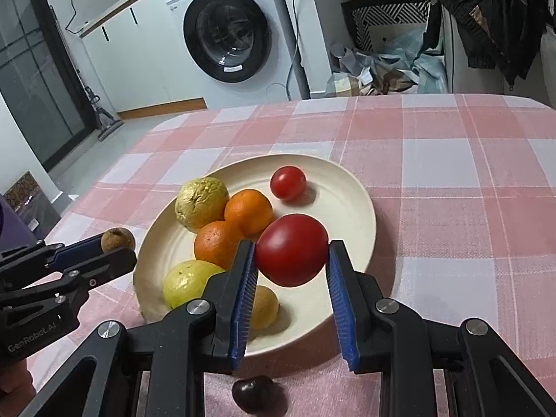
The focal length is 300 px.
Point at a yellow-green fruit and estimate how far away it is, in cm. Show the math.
Location: (201, 199)
Opposite edges: (175, 215), (227, 189)
Apparent size = sqrt((227 - 175)^2 + (215 - 189)^2) = 58 px
Real size: about 4.9 cm
Depth = focal length * real size / apparent size = 300 * 4.9 / 58 = 25.3 cm
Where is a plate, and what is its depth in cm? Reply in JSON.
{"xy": [337, 199], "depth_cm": 24.1}
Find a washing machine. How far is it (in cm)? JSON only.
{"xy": [226, 3], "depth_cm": 111.4}
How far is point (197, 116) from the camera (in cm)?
50.8
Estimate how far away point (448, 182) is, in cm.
23.2
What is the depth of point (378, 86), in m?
1.137
